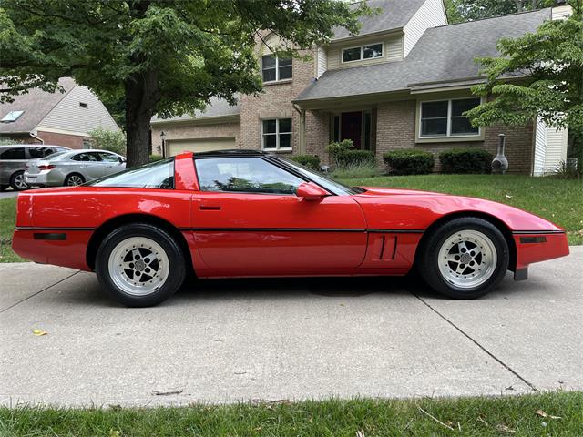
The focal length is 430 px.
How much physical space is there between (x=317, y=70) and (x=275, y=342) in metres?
16.9

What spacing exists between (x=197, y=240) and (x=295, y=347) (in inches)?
51.7

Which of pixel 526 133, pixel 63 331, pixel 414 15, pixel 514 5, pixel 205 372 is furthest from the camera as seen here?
pixel 514 5

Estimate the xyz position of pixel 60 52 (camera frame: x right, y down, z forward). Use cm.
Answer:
(-414, -298, 778)

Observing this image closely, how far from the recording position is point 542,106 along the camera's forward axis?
31.0ft

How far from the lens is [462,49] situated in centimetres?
1566

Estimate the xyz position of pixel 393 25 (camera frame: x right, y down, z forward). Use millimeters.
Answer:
(3893, -7385, 16641)

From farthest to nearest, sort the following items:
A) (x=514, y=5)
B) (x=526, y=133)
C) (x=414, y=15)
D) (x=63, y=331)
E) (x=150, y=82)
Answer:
(x=514, y=5), (x=414, y=15), (x=526, y=133), (x=150, y=82), (x=63, y=331)

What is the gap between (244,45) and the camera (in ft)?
38.0

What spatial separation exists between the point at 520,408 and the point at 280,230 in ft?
6.98

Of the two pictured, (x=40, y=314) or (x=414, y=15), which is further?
(x=414, y=15)

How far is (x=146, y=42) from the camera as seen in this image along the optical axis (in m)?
6.90

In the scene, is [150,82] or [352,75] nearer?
[150,82]

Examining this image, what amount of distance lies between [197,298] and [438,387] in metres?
2.34

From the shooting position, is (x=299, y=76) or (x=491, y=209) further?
(x=299, y=76)

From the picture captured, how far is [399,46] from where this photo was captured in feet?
55.4

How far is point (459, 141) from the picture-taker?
48.3 feet

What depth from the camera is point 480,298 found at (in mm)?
3842

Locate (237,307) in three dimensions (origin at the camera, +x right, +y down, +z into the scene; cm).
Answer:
(-46, 75, 368)

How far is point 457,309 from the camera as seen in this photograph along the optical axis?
357 cm

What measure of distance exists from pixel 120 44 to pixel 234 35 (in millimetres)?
3743

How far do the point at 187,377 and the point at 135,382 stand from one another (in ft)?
0.92

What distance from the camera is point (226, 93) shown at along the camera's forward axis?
12.9 m
